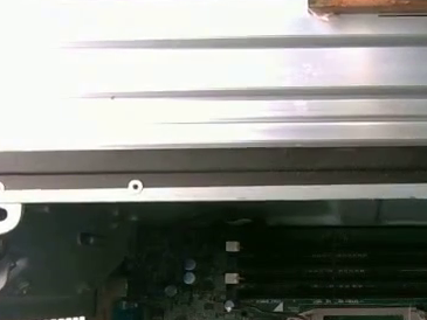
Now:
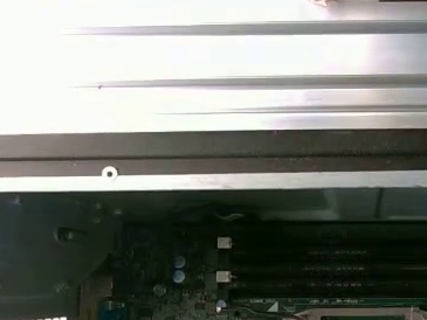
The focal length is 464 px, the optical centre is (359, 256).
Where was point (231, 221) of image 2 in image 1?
[239, 226]
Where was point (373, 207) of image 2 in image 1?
[373, 213]
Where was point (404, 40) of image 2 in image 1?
[402, 53]
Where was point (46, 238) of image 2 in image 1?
[70, 243]
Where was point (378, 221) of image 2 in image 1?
[378, 225]
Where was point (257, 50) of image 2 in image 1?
[263, 63]
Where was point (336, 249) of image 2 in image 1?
[338, 252]
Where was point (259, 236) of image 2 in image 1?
[265, 240]
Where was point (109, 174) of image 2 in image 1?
[135, 187]
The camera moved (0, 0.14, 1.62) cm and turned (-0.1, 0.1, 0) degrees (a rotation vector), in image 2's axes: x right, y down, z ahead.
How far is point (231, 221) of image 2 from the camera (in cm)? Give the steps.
Same point in image 1: (239, 226)
Lens distortion: small
Without the rotation = (239, 226) rotated by (0.1, -0.1, 0) degrees = (238, 225)
Disparity in x = 238 - 231 = 7 px, too small to triangulate
Depth by eye ≈ 29.4 cm
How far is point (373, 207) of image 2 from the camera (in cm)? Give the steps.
Same point in image 1: (373, 213)
Lens distortion: small
Without the rotation = (373, 213) rotated by (0.1, -0.1, 0) degrees = (372, 212)
Disparity in y = 212 - 207 = 5 px, too small to triangulate
Depth by eye ≈ 25.3 cm
